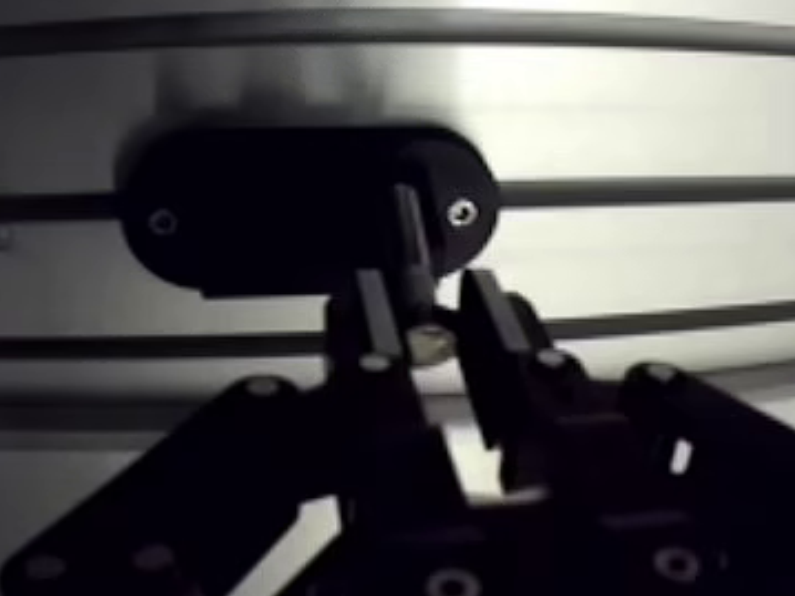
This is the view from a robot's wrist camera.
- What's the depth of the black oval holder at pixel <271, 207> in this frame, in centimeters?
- 22.4cm
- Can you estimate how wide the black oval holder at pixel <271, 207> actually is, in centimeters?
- 4.5cm
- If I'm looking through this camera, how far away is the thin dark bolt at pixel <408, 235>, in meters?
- 0.189m
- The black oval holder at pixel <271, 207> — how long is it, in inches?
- 4.1in
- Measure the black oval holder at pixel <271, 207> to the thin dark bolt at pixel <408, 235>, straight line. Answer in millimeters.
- 47mm
